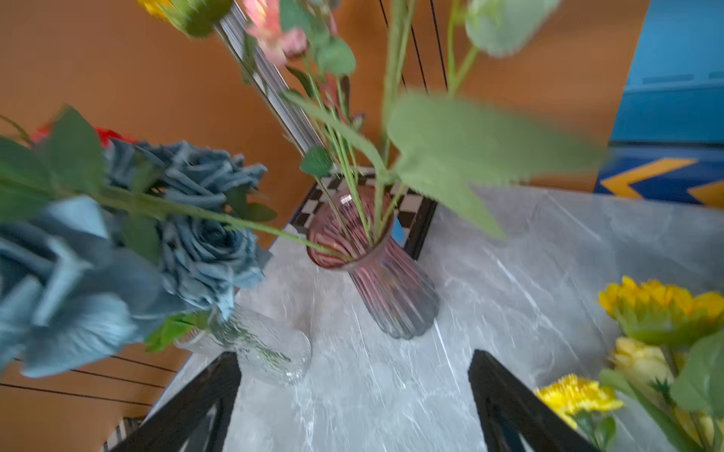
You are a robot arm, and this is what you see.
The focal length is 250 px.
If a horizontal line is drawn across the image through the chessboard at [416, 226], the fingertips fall below it.
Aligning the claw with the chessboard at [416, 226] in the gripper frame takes 10 cm to the right and 12 cm down.
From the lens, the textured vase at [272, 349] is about 37 cm away.
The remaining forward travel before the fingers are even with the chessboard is 33 cm.
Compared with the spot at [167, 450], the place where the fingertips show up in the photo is higher.
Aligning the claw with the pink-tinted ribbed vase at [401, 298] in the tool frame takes 6 cm to the right and 14 cm down.
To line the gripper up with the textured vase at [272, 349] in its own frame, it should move 12 cm to the left and 23 cm down.
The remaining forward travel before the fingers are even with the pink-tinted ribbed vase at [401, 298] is 18 cm.
